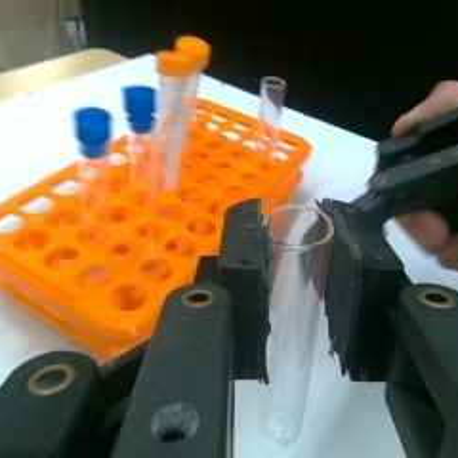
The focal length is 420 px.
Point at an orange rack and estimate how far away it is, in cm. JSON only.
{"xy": [94, 283], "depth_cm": 21.4}
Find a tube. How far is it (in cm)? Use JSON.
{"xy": [273, 84], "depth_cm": 27.7}
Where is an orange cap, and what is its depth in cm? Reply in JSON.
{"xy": [189, 44], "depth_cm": 26.0}
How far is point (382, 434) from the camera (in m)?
0.225
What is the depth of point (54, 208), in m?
0.247
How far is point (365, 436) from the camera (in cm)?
22.3
